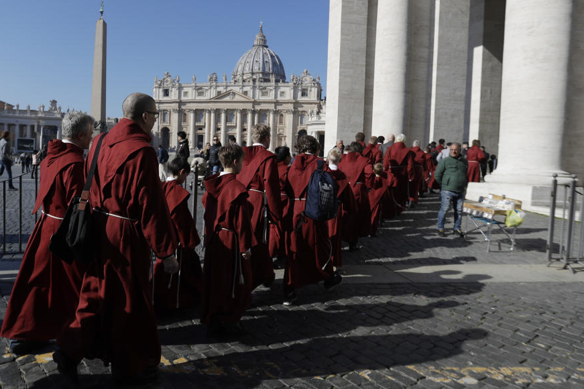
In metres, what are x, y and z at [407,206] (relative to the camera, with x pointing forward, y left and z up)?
(10.87, -2.61, -0.28)

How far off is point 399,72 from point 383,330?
1006 centimetres

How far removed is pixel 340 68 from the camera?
14.7 metres

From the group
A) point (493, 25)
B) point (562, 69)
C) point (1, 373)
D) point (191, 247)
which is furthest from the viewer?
point (493, 25)

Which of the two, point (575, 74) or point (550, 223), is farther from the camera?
point (575, 74)

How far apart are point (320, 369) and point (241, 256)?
0.99m

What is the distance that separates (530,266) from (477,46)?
35.5 ft

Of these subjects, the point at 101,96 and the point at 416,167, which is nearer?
the point at 416,167

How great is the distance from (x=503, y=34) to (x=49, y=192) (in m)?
14.9

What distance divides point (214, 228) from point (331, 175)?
1.52m

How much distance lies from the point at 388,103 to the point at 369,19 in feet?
12.6

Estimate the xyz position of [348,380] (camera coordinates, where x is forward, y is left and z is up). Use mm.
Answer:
(2813, -328, -1084)

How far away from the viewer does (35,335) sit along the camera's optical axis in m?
2.98

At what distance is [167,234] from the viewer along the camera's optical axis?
263 centimetres

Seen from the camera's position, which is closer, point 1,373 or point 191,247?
point 1,373

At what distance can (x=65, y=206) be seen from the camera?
3.09 metres

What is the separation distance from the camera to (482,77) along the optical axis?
48.0 feet

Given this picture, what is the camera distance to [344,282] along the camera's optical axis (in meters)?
5.06

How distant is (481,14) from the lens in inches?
575

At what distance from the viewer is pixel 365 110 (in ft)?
50.0

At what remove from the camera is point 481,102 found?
14595mm

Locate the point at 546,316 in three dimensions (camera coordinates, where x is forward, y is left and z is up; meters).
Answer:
(4.02, -2.12, -1.02)

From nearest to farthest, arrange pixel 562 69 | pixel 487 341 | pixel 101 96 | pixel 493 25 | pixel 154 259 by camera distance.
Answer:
1. pixel 487 341
2. pixel 154 259
3. pixel 562 69
4. pixel 493 25
5. pixel 101 96
